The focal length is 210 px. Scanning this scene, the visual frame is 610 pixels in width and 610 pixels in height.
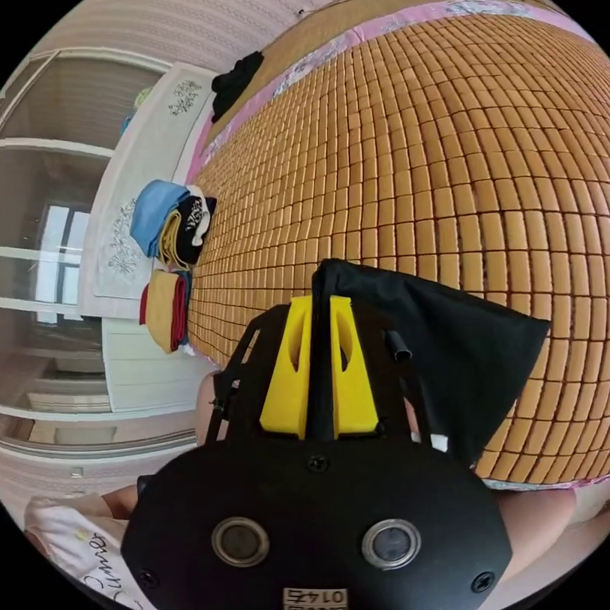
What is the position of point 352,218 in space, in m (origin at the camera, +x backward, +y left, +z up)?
(-0.293, -0.070, 0.129)

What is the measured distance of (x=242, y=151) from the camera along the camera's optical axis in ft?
2.124

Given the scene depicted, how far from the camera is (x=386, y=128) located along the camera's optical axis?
0.256m

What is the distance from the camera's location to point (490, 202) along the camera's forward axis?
0.159 meters

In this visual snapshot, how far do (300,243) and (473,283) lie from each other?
27.7 cm

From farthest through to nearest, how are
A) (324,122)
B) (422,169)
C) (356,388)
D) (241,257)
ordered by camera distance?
1. (241,257)
2. (324,122)
3. (422,169)
4. (356,388)

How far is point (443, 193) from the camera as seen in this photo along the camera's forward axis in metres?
0.199

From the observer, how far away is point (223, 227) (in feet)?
2.098

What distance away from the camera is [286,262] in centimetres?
38.4

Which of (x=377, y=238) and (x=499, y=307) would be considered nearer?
(x=499, y=307)

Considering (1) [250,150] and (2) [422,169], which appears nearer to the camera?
(2) [422,169]

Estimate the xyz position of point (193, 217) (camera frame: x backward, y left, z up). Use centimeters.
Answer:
(-64.5, 39.6, 30.2)

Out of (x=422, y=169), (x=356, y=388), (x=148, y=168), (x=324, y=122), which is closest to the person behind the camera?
(x=356, y=388)

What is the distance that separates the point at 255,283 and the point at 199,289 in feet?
1.296

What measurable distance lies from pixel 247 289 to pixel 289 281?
0.154m

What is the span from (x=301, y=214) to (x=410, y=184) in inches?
8.23

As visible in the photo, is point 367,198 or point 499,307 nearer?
point 499,307

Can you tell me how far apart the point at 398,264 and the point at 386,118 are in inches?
10.59

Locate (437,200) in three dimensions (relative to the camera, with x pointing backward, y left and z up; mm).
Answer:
(-205, -159, 126)

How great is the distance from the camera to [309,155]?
0.381m

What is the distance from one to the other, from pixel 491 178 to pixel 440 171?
2.61 inches

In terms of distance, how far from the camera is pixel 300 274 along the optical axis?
0.356 meters

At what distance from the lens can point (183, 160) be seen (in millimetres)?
999
